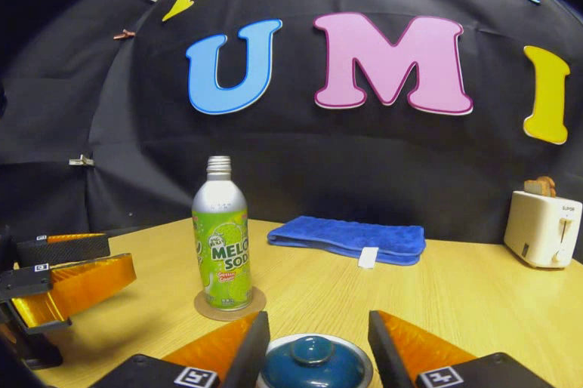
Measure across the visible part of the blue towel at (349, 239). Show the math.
True size ≈ 37.6 cm
Edge pixels: (269, 233), (424, 246)
Size in the image = √((424 − 269)² + (246 − 233)²) = 156 px
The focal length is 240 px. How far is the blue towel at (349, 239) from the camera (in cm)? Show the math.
Depth = focal length × true size ÷ size in the image = 240 × 37.6 ÷ 156 = 57.8 cm
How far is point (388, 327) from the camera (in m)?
0.12
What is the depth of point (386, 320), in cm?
13.0
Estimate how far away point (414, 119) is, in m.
0.53
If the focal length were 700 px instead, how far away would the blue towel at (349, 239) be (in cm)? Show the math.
Depth = focal length × true size ÷ size in the image = 700 × 37.6 ÷ 156 = 168.7 cm
